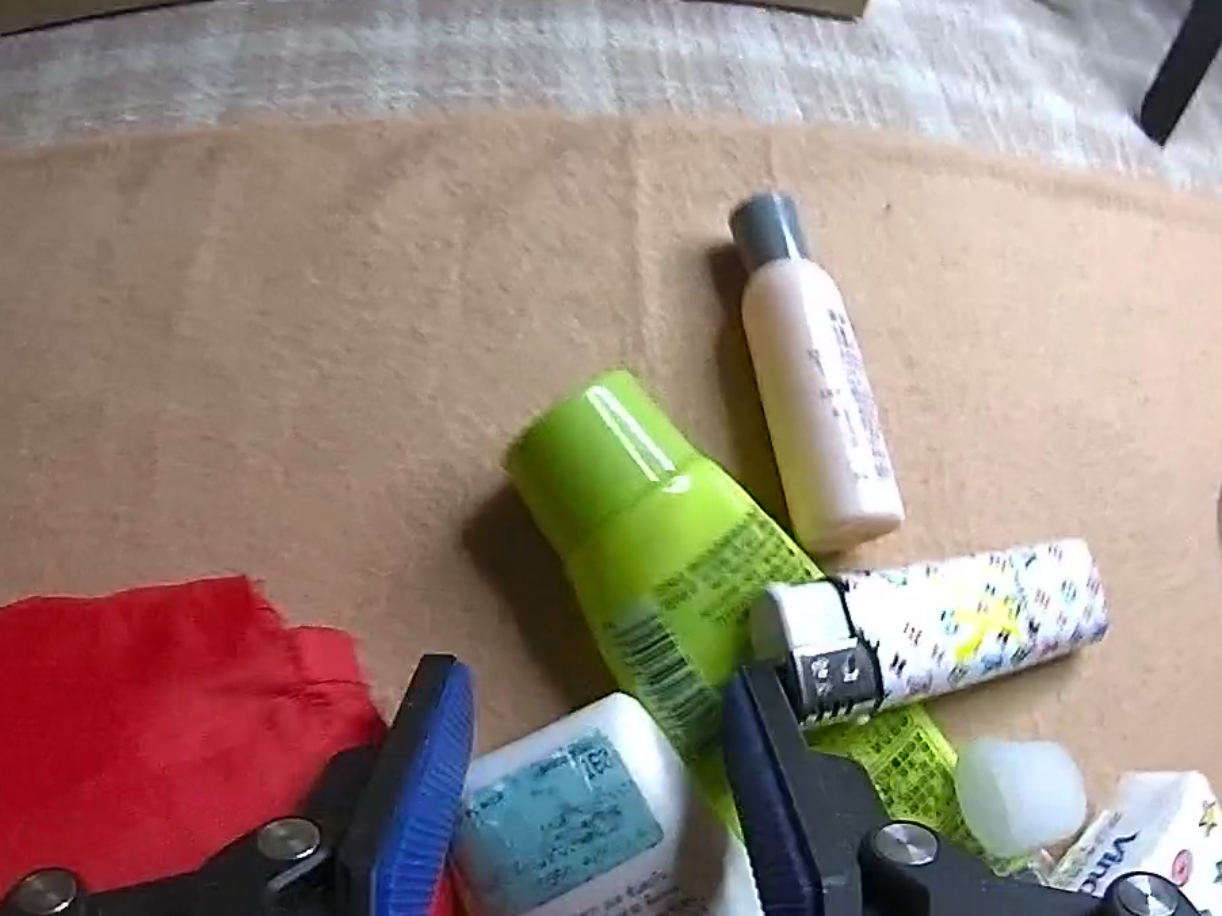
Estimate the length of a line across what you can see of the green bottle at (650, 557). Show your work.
True size ≈ 3.3 cm
Edge pixels: (584, 622), (734, 478)
Apparent size = √((734 - 584)² + (622 - 478)²) = 208 px
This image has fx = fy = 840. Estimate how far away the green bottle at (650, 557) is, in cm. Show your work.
Depth = focal length × true size / apparent size = 840 × 3.3 / 208 = 13.3 cm
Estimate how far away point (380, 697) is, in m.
0.14
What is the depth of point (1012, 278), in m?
0.18
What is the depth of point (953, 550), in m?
0.16
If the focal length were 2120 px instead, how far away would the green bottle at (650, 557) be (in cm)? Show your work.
Depth = focal length × true size / apparent size = 2120 × 3.3 / 208 = 33.6 cm
